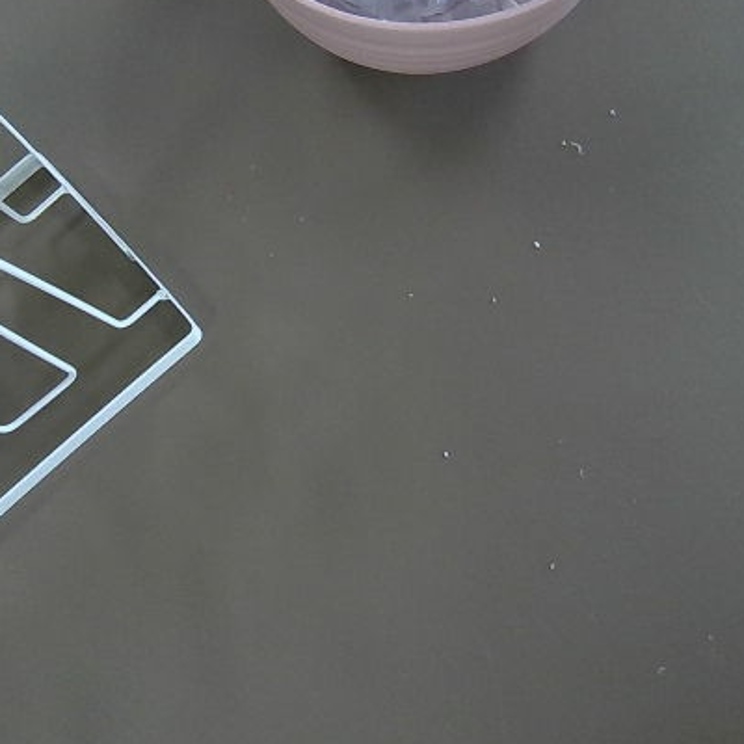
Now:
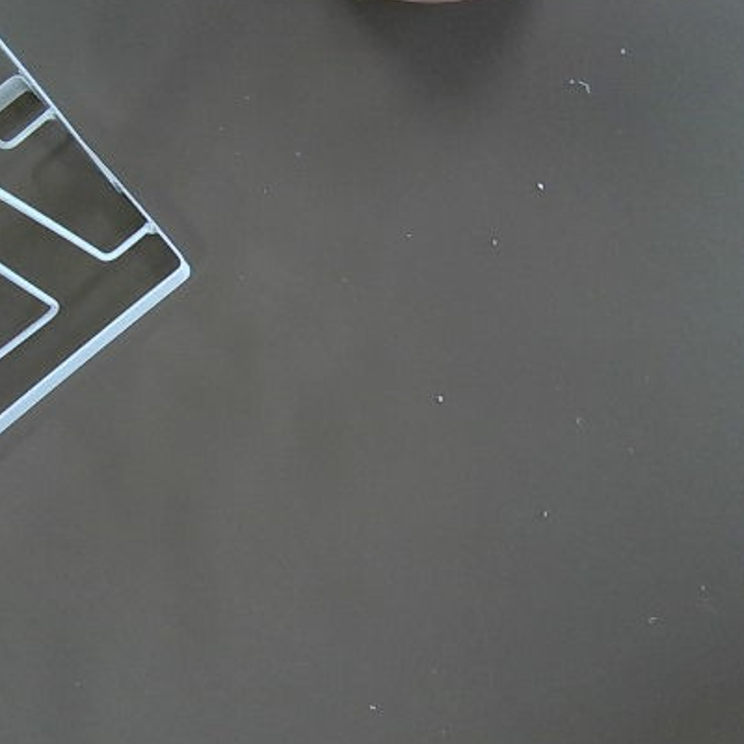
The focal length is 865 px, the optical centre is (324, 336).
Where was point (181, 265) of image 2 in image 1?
[192, 329]
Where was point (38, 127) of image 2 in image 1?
[53, 201]
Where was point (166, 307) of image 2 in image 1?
[179, 371]
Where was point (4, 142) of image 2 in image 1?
[22, 216]
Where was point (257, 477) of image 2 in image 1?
[270, 534]
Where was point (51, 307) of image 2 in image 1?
[69, 374]
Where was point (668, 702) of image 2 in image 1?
out of view
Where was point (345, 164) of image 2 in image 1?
[347, 228]
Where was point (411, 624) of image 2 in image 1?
[424, 676]
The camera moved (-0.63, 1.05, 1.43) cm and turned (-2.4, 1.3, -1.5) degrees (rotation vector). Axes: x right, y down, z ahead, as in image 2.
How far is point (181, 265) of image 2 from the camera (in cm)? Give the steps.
Match in image 1: (192, 329)
Lens distortion: small
Corrected for the turn = (192, 329) rotated by (2.4, -1.3, 1.5) degrees = (172, 289)
Disparity in y = 289 − 265 = 24 px
Pixels from centre = 289 − 336 = -47 px
Depth = (focal length × move down − pixels from centre × move ahead) / disparity = (865 × 1.05 − (-47) × 1.43) / 24 = (908.25 − (-67.21)) / 24 = 975.46 / 24 = 40.6 cm
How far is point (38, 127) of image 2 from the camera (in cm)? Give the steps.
Match in image 1: (53, 201)
Lens distortion: small
Corrected for the turn = (53, 201) rotated by (2.4, -1.3, 1.5) degrees = (33, 155)
Disparity in y = 155 − 127 = 28 px
Pixels from centre = 155 − 336 = -181 px
Depth = (focal length × move down − pixels from centre × move ahead) / disparity = (865 × 1.05 − (-181) × 1.43) / 28 = (908.25 − (-258.83)) / 28 = 1167.08 / 28 = 41.7 cm
